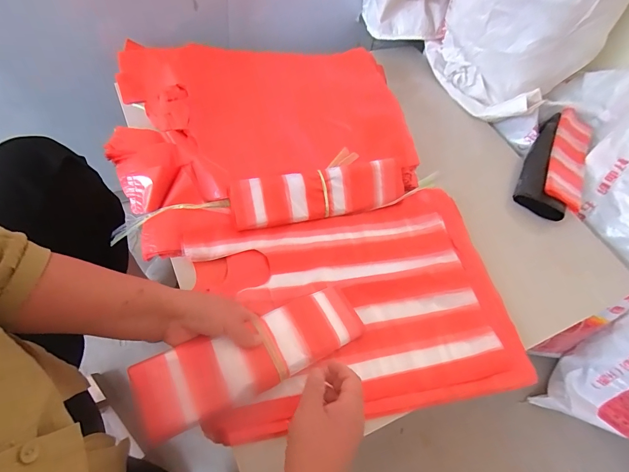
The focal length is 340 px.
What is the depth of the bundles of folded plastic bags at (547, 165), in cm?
74.0
